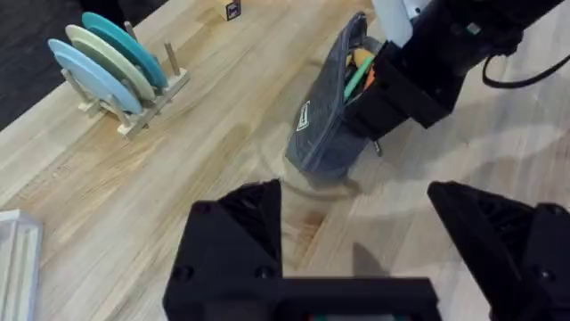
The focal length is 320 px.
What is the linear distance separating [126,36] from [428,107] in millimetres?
313

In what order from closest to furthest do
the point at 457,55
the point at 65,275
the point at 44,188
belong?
the point at 457,55, the point at 65,275, the point at 44,188

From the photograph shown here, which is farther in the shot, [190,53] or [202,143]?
[190,53]

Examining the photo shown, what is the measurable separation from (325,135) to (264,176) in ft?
0.327

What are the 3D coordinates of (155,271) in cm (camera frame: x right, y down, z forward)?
(-13.4, 11.4, 34.3)

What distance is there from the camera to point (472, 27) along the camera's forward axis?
20.1 centimetres

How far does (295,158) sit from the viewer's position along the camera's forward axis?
0.399m

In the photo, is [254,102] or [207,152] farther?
[254,102]

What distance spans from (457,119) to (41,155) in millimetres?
554

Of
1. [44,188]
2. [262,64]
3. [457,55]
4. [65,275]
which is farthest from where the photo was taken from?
[262,64]

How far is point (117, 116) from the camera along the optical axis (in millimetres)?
434

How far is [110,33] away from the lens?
13.91 inches

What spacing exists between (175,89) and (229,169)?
0.147m

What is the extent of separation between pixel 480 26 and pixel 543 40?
0.505 m

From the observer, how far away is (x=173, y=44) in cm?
50.5

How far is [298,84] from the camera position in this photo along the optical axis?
0.480 m

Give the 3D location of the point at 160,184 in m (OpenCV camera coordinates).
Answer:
(-0.147, 0.025, 0.391)

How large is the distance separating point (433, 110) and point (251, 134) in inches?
9.95

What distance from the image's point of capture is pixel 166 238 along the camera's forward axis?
360 millimetres

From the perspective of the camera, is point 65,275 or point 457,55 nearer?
point 457,55

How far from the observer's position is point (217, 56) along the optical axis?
1.633ft

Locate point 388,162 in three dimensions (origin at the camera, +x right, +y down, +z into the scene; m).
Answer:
(0.139, -0.001, 0.424)

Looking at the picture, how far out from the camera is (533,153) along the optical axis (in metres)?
0.444
